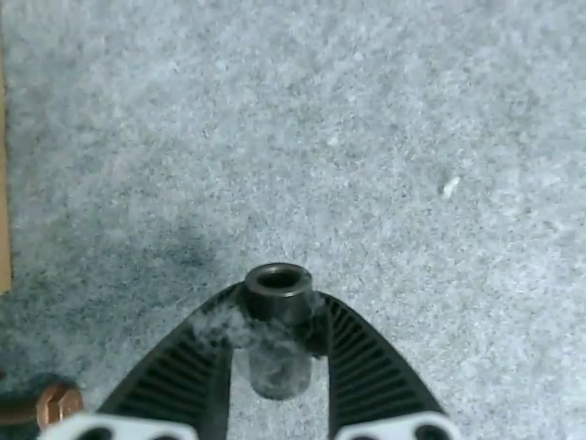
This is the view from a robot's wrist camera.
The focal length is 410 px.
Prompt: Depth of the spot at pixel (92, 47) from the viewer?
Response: 17.5 cm

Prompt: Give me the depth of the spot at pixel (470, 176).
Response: 17.3 cm

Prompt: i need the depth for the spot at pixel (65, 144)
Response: 17.6 cm

